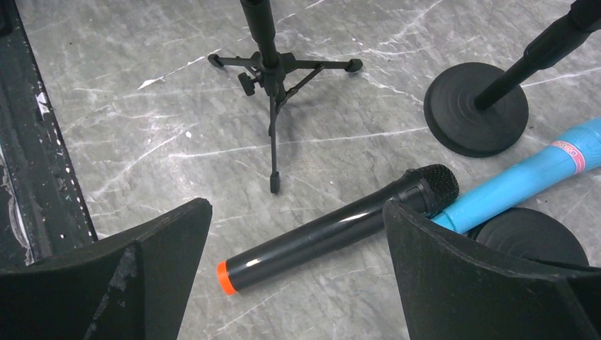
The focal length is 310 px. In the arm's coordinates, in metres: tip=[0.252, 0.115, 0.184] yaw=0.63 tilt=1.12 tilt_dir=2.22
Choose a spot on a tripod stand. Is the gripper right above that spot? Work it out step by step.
Tripod stand: pixel (268, 65)
Where the gripper would land: (306, 227)
Error right in the picture ≈ -0.030 m
Error up in the picture ≈ 0.133 m
Picture right, in the arm's axes = (cos(yaw), sin(yaw)) = (cos(0.63), sin(0.63)) = (0.808, 0.589)
Picture up, in the arm's axes = (-sin(yaw), cos(yaw)) = (-0.589, 0.808)
Move = error right · picture right + error up · picture up = -0.030 · (0.808, 0.589) + 0.133 · (-0.589, 0.808) = (-0.103, 0.090) m
Target = tip + move = (0.252, 0.115) + (-0.103, 0.090) = (0.149, 0.205) m
Length of the move = √((-0.103)² + 0.090²) = 0.137 m
Lined up (within 0.02 m)? 0.137 ≥ 0.02, so no
